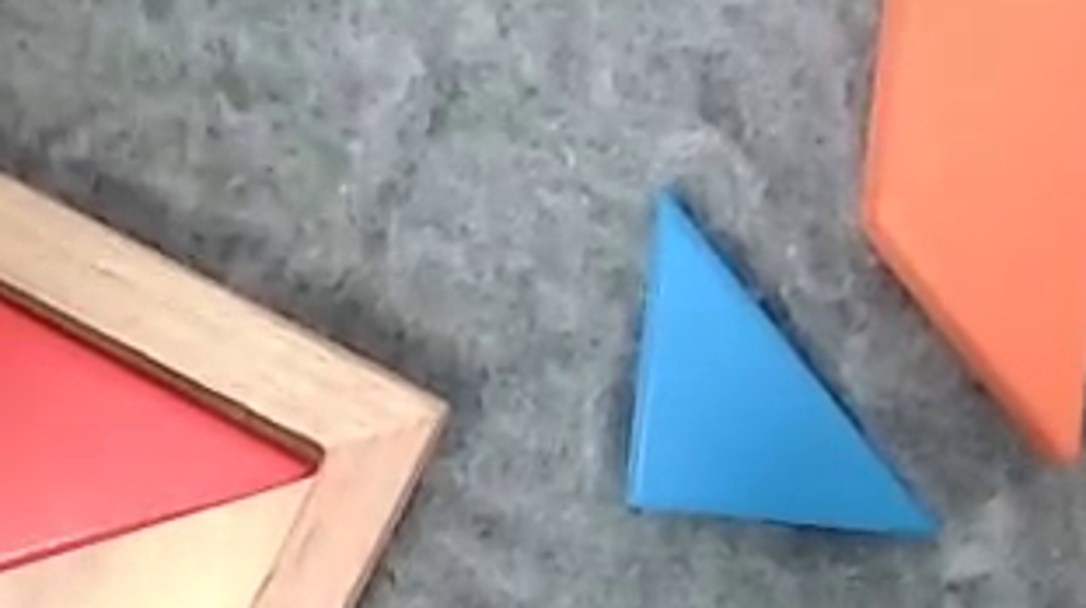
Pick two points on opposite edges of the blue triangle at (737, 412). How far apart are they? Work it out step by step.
Physical size ≈ 2.4 cm
Opposite edges: (629, 500), (803, 360)
Size in pixels = sqrt((803 - 629)^2 + (500 - 360)^2) = 223 px
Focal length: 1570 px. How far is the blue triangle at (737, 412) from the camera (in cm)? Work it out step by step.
Distance = focal length * physical size / size in pixels = 1570 * 2.4 / 223 = 16.9 cm
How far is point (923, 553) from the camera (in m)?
0.18
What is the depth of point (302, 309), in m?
0.18
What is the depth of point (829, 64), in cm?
17.4
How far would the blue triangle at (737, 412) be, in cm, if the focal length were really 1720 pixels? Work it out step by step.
Distance = focal length * physical size / size in pixels = 1720 * 2.4 / 223 = 18.5 cm
